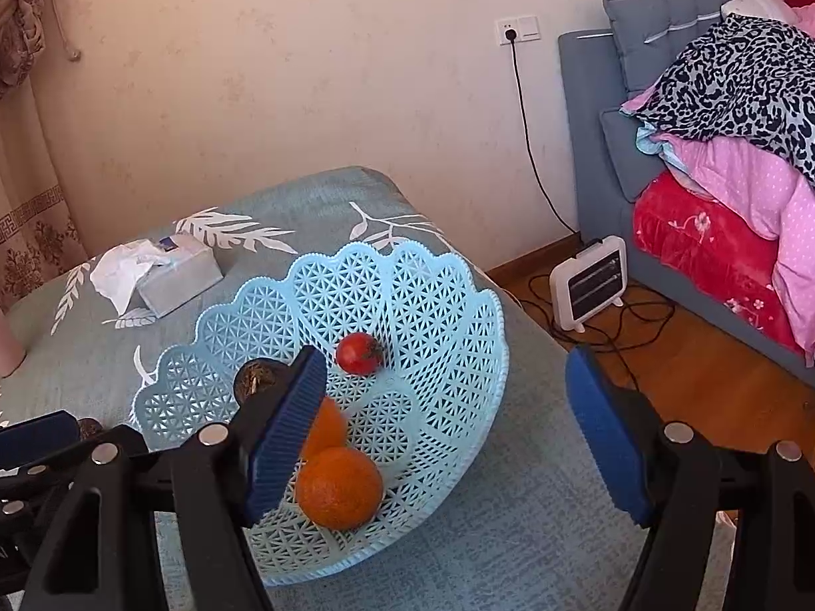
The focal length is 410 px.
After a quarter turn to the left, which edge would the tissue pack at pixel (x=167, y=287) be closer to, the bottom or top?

Bottom

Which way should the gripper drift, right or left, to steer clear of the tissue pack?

Right

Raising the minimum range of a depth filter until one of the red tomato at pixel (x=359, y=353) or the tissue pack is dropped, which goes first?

The red tomato

